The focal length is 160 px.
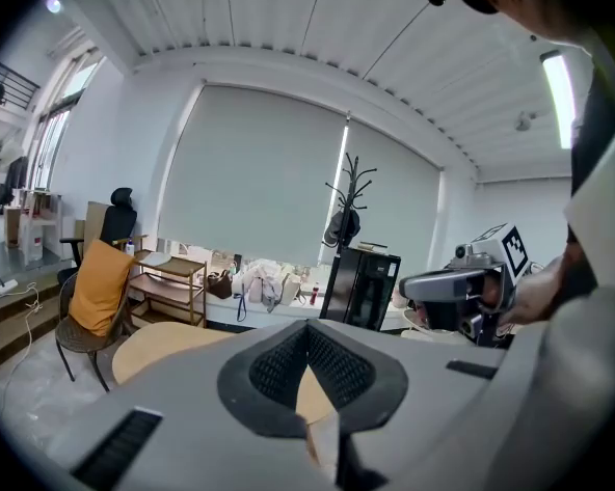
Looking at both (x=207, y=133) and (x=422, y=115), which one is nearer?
(x=207, y=133)

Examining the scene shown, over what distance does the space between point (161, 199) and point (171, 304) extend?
105.7 cm

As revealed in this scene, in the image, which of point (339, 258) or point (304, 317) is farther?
point (304, 317)

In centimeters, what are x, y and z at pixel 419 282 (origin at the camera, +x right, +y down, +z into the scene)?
(13.0, 4.4, 16.0)

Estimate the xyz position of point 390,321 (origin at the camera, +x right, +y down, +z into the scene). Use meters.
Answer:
(1.041, 0.963, 1.761)

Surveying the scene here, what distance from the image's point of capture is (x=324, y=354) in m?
0.084

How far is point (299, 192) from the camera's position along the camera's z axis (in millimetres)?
1535

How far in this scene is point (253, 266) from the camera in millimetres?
1590

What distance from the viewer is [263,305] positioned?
1.383 metres

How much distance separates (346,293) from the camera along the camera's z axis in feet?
3.894

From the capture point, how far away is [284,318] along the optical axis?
1.451 m

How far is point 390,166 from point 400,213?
0.605 meters

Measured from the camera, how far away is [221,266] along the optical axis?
1743 millimetres

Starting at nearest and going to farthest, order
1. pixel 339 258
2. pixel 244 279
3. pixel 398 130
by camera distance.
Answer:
pixel 339 258, pixel 244 279, pixel 398 130

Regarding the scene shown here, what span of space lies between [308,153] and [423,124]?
5.231ft

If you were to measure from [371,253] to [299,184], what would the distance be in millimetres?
969

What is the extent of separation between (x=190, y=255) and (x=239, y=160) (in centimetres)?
129.2

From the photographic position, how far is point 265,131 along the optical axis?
1.369 metres

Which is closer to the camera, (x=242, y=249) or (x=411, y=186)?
(x=242, y=249)

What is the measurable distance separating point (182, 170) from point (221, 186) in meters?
0.482

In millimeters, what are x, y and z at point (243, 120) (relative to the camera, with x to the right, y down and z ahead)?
(-666, -1307, 1302)

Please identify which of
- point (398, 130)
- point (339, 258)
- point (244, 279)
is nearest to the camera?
point (339, 258)

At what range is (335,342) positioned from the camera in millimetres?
79
